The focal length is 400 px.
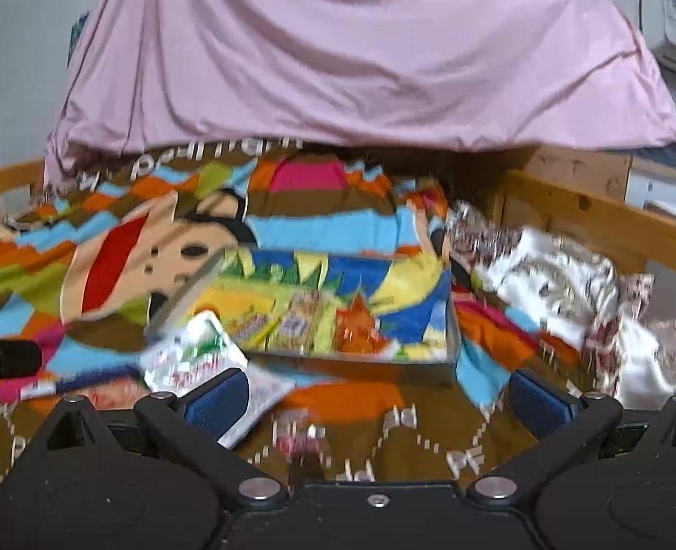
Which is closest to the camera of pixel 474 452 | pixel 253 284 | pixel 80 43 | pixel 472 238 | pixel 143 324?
pixel 474 452

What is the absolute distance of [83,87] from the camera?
80.6cm

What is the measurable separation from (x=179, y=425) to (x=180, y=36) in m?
1.09

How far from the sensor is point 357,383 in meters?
0.39

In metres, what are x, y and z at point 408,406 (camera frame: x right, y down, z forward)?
(0.061, 0.117, 0.341)

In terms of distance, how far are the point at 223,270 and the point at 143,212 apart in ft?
0.59

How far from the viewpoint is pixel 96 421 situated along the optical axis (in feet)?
0.24

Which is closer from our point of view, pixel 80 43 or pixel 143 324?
pixel 143 324

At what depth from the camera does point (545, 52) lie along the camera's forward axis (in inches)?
25.86

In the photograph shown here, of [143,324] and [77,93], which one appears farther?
[77,93]

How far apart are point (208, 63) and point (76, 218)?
0.51 meters

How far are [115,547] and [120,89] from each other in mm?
1126

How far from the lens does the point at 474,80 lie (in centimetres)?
70.4

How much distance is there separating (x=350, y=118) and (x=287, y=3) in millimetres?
344

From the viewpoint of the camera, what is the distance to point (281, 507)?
0.05 meters

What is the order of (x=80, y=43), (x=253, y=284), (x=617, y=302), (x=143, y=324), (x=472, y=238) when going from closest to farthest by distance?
1. (x=617, y=302)
2. (x=143, y=324)
3. (x=253, y=284)
4. (x=472, y=238)
5. (x=80, y=43)

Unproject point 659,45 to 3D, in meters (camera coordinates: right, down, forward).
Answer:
(1.125, -0.840, 0.911)

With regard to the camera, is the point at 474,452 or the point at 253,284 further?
the point at 253,284

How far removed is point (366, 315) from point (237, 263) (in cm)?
26.2

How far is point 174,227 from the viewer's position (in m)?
0.63

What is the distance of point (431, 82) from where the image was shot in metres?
0.72

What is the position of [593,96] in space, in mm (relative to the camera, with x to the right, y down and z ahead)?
(511, -368, 639)

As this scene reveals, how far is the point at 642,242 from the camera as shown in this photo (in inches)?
15.58
